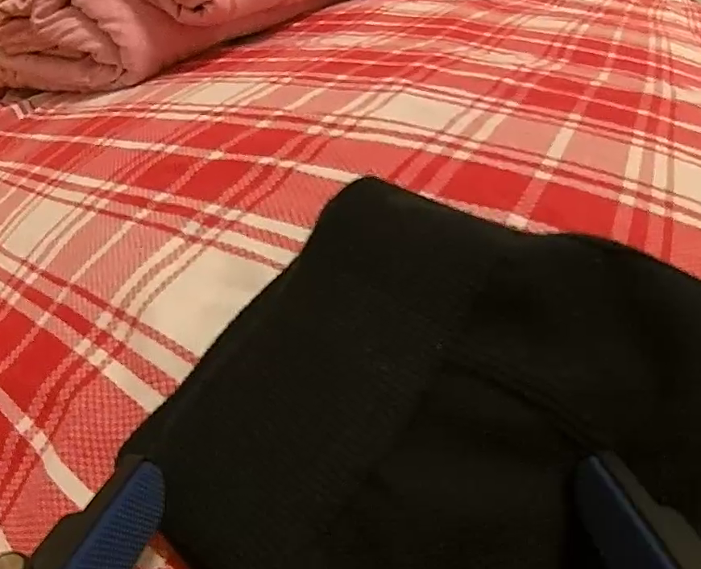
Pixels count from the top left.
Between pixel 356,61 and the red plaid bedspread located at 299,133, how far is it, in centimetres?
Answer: ~14.8 centimetres.
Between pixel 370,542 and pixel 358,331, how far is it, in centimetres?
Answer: ~5.4 centimetres.
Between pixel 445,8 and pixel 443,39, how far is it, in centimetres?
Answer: ~17.9 centimetres.
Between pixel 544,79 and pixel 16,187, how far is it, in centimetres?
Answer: ~39.6 centimetres.
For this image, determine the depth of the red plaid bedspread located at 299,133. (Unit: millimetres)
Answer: ~268 millimetres.
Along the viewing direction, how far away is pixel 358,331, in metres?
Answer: ~0.127 metres.
